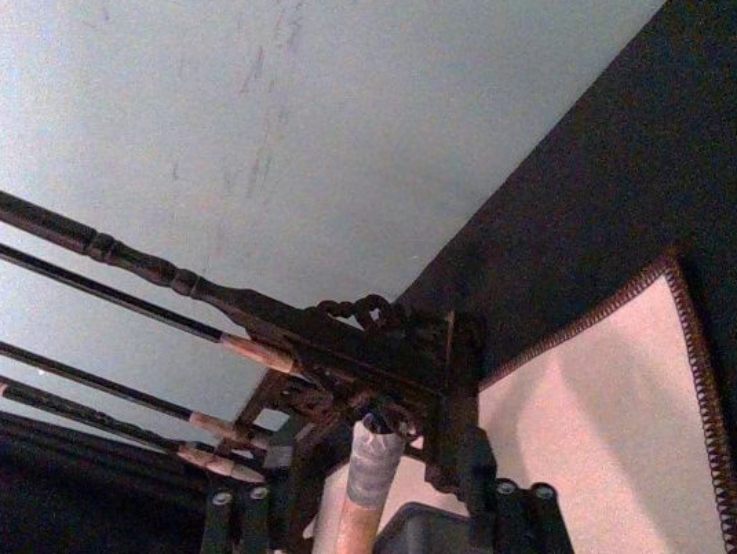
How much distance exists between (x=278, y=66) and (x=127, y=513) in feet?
3.219

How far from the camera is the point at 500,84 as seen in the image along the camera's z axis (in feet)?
1.068

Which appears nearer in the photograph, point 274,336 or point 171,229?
point 274,336

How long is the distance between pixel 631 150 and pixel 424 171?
0.532 feet

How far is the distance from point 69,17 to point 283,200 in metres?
0.188

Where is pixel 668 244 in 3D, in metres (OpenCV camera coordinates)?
(0.112, -0.012, 0.205)

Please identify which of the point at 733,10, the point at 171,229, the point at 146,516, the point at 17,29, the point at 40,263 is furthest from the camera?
the point at 146,516

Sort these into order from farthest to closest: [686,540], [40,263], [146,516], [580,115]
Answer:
[146,516], [580,115], [40,263], [686,540]

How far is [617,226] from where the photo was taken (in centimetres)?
23.8

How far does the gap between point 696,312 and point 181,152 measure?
0.359 meters

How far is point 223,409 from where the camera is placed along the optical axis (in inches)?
32.83

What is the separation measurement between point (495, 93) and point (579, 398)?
0.649 ft

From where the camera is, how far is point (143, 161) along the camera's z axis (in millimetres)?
427

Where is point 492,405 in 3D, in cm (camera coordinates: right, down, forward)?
(6.2, 6.4, 27.2)

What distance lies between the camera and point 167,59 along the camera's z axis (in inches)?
13.72

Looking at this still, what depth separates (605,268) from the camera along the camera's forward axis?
9.26 inches

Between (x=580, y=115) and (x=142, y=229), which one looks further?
(x=142, y=229)

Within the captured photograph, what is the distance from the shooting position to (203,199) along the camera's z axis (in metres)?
0.451

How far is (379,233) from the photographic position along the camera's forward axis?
44.9 centimetres

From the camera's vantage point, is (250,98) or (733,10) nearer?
(733,10)

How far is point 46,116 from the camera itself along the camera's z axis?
0.404 metres

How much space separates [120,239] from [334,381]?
34.7 cm

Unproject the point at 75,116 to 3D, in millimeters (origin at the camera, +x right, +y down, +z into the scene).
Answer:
(-221, -121, 400)
